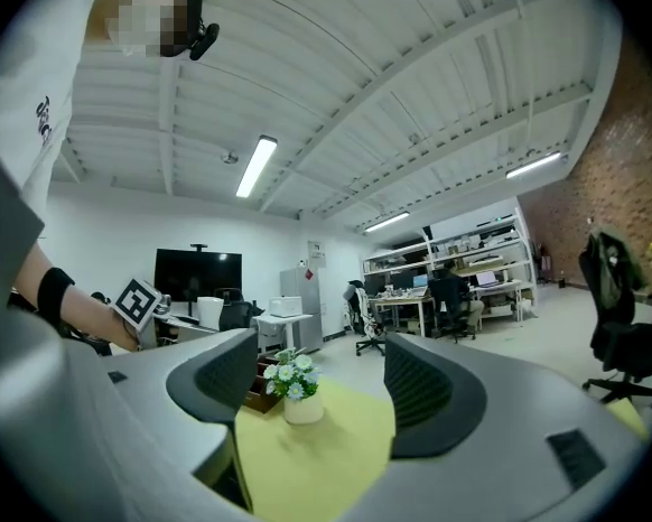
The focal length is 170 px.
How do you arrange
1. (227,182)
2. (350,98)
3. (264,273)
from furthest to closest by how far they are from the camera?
(264,273), (227,182), (350,98)

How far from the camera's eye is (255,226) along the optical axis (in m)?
3.029

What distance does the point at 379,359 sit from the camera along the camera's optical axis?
2.206 metres

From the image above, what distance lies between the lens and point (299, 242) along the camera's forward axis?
140.42 inches

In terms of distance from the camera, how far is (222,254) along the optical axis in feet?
7.241

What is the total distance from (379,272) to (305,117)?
3881 mm

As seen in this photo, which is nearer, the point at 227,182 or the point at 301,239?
the point at 227,182

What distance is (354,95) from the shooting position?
127.3 centimetres

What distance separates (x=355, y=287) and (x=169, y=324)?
246.8cm

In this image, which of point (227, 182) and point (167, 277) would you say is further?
point (227, 182)

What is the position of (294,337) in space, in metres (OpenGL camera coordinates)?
(-0.529, -1.292, -2.717)

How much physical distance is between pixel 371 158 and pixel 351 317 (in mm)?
2525

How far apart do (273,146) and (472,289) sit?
139.29 inches

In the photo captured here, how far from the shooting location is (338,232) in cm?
430.7

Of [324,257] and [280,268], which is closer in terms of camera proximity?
[280,268]

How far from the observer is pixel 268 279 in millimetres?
2983

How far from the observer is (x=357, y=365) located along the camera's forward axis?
6.843 ft

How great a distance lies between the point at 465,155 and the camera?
201.7 cm

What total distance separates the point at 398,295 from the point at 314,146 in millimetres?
3081

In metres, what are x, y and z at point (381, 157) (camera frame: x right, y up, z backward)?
(0.831, 1.525, -2.209)

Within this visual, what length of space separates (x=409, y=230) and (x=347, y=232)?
169.0 centimetres

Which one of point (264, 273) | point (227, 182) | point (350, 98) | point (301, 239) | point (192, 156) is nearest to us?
point (350, 98)

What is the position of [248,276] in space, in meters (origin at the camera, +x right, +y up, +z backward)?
(-1.331, -0.269, -2.765)
